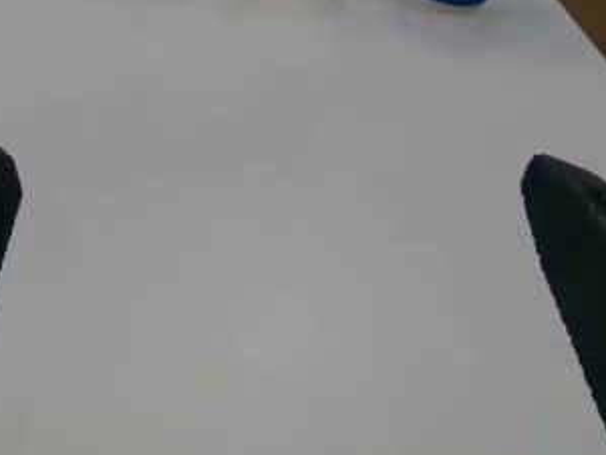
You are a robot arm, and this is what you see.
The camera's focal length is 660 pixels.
1. Between point [447, 252] and point [522, 453], which is nearer the lens?
[A] point [522, 453] [B] point [447, 252]
A
2. Between point [323, 61] and point [127, 341], which is nearer the lens?
[A] point [127, 341] [B] point [323, 61]
A
3. How far does the camera sit from point [194, 391]?
[A] 118 cm [B] 25 cm [C] 258 cm [D] 54 cm
B
4. distance from point [323, 61] to point [127, 341]?
[A] 87 cm [B] 47 cm [C] 25 cm [D] 14 cm
C
